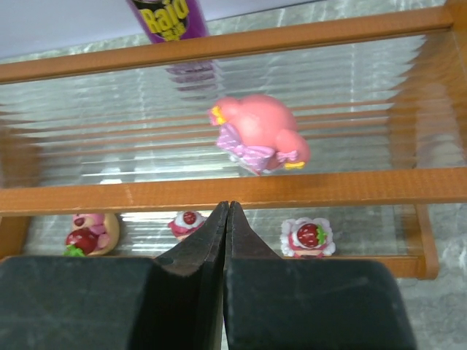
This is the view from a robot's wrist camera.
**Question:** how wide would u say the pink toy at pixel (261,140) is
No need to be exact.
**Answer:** 41 millimeters

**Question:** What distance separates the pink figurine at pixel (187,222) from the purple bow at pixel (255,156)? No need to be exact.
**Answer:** 162 millimeters

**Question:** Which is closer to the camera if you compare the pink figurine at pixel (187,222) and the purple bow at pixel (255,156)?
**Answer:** the purple bow

